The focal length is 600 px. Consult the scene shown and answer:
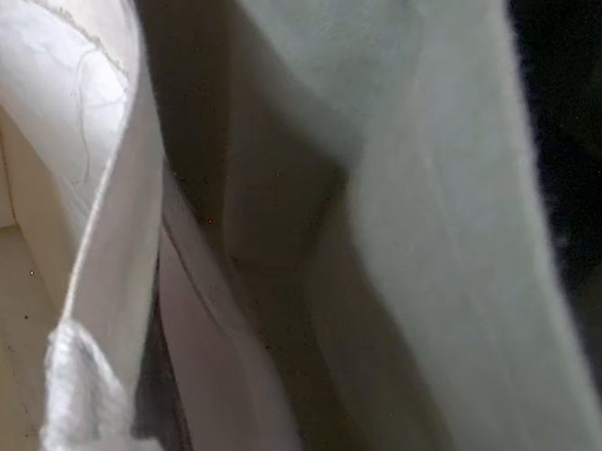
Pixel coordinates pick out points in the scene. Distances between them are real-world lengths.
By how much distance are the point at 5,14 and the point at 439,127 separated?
0.413 feet

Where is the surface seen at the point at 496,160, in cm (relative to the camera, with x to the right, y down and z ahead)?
(2.7, -0.9, 10.7)

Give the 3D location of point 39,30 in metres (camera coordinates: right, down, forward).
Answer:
(-0.075, -0.054, 0.163)

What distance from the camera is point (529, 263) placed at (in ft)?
0.337

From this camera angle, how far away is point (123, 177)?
4.12 inches

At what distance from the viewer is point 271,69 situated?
18.5 cm

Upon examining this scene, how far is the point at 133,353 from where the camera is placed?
101mm

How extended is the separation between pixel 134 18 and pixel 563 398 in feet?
0.316

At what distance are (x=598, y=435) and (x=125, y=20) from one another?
107 millimetres

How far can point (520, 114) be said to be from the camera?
10.2 centimetres

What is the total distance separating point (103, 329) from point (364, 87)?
9.2 centimetres

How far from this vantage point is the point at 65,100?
17.5 cm

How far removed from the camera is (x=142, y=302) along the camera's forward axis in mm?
107

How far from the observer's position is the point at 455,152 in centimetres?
11.9

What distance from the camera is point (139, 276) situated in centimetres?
10.8

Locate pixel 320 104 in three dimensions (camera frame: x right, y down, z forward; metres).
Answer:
(0.003, -0.031, 0.179)
